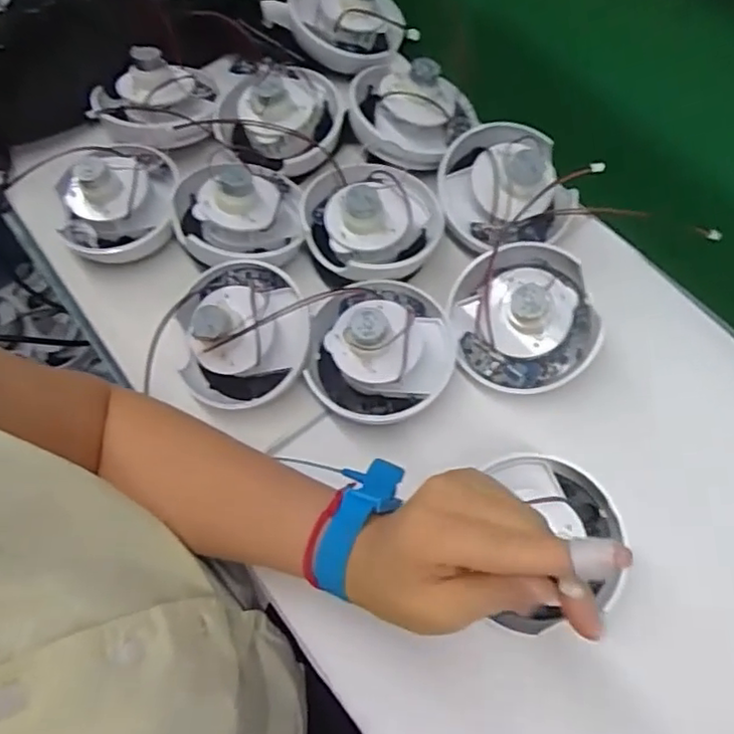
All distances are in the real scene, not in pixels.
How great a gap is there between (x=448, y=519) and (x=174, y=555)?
0.522 feet

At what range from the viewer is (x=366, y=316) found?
42.3 centimetres

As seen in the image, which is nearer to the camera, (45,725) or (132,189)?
(45,725)

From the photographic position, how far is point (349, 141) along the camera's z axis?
56.2 cm

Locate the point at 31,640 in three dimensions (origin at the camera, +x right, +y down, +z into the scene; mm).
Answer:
(-133, 109, 255)

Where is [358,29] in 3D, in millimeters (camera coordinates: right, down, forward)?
(-7, -293, 560)

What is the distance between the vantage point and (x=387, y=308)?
1.477ft

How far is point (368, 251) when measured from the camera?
1.549ft

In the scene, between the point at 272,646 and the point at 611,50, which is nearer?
the point at 272,646

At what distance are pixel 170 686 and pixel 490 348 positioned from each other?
0.286 m

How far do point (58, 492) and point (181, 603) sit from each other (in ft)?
0.297

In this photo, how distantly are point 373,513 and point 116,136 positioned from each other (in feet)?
1.260

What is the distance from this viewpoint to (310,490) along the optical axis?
1.242ft

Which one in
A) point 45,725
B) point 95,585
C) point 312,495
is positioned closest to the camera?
point 45,725

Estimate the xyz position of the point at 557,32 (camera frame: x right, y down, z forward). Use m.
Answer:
(0.241, -0.423, 0.814)

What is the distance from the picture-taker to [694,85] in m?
0.783

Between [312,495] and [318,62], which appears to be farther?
[318,62]

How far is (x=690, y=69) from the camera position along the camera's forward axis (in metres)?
0.772

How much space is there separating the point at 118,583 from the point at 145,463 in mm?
90

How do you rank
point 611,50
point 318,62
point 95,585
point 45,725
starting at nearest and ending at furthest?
1. point 45,725
2. point 95,585
3. point 318,62
4. point 611,50

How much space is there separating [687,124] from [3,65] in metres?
0.769

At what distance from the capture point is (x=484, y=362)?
46.0 centimetres

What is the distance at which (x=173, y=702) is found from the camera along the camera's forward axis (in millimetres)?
292
